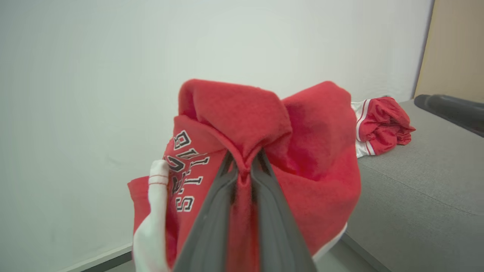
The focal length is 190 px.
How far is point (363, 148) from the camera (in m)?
0.500
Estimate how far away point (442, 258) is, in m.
0.333
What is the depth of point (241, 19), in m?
0.552
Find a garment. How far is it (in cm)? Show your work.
Location: (383, 127)
Endpoints: (379, 97), (387, 151)
Span in pixels = sqrt((387 - 379)^2 + (151 - 97)^2) = 55 px
Physical span ≈ 14.5 cm
Depth = focal length * physical span / span in pixels = 190 * 14.5 / 55 = 50.1 cm
